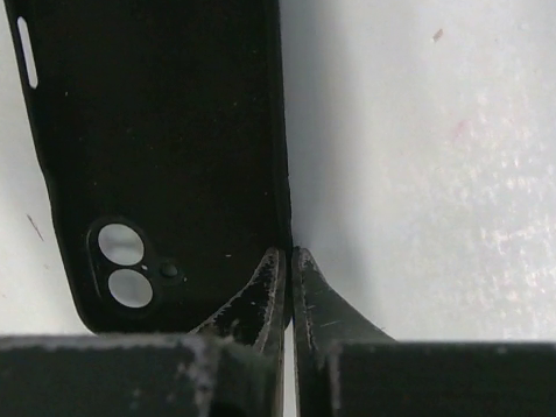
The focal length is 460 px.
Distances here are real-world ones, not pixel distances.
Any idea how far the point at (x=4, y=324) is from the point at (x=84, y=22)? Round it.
Around 0.14 m, point to point.
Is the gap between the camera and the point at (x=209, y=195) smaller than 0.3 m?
Yes
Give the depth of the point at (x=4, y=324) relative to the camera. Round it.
Maybe 0.20 m.
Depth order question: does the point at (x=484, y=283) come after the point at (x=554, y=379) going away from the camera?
Yes
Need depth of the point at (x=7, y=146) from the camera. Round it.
It's 0.17 m away.
